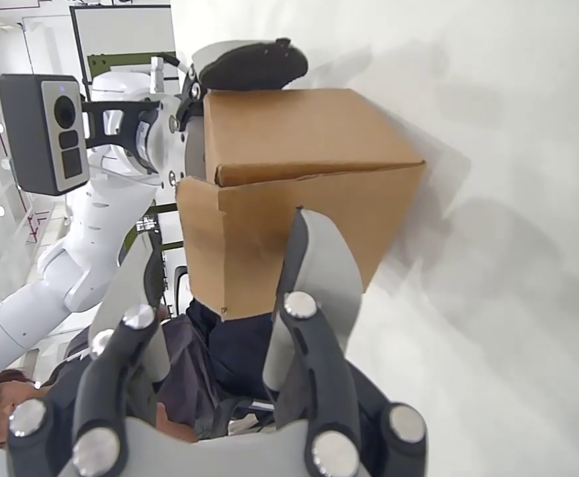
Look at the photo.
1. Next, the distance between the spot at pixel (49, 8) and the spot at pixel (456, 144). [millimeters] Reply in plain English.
It comes to 7391 mm.
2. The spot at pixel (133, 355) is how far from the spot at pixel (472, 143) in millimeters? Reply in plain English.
Just about 136 mm.
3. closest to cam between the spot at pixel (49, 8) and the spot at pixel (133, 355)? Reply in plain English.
Should be the spot at pixel (133, 355).
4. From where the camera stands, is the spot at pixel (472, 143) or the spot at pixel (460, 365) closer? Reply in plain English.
The spot at pixel (472, 143) is nearer the lens.
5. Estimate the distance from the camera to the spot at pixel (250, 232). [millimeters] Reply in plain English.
Around 123 mm.
